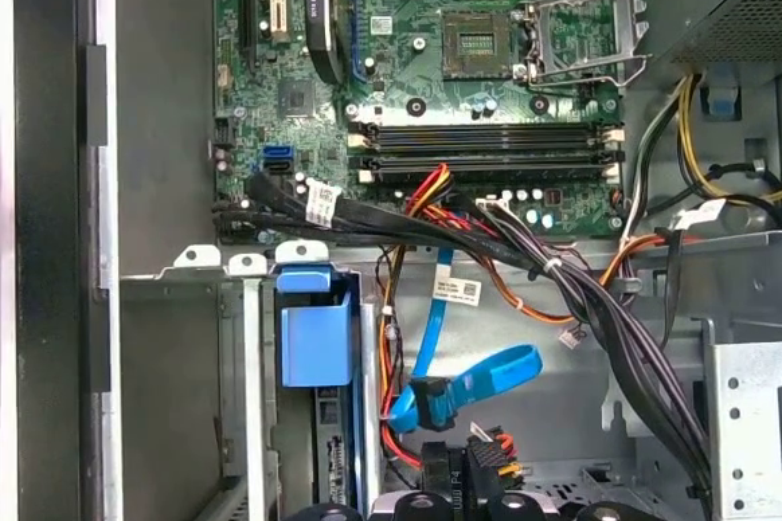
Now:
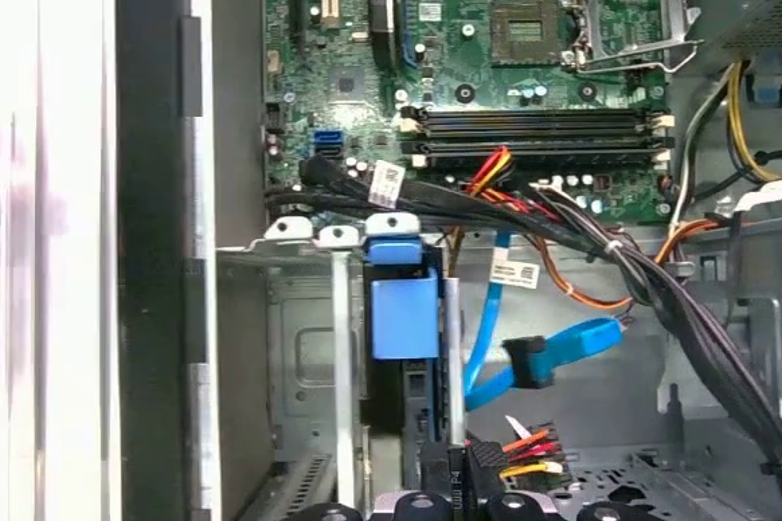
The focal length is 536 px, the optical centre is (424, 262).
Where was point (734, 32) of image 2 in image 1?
[680, 47]
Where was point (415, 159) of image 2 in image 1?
[362, 174]
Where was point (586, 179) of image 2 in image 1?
[536, 193]
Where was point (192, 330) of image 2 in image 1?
[95, 360]
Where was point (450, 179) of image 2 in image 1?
[399, 194]
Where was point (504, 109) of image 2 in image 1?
[454, 123]
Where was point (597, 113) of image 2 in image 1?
[547, 127]
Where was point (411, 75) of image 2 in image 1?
[362, 89]
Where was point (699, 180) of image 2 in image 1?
[652, 194]
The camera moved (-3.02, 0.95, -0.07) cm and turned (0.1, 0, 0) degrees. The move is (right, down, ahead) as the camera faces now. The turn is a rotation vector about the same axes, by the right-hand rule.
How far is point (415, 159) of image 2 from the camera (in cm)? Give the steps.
Same point in image 1: (362, 174)
Lens distortion: small
Without the rotation = (362, 174) rotated by (-0.1, 0, 0) degrees = (362, 175)
Shift in x = 362 − 415 = -53 px
Pixels from centre = 362 − 424 = -62 px
Depth = (focal length × move right − pixels from centre × move ahead) / shift = (536 × (-3.02) − (-62) × (-0.07)) / (-53) = (-1618.72 − 4.34) / (-53) = -1623.06 / (-53) = 30.6 cm
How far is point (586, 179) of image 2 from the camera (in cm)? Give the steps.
Same point in image 1: (536, 193)
Lens distortion: small
Without the rotation = (536, 193) rotated by (-0.1, 0, 0) degrees = (536, 194)
Shift in x = 536 − 586 = -50 px
Pixels from centre = 536 − 424 = 112 px
Depth = (focal length × move right − pixels from centre × move ahead) / shift = (536 × (-3.02) − 112 × (-0.07)) / (-50) = (-1618.72 − (-7.84)) / (-50) = -1610.88 / (-50) = 32.2 cm
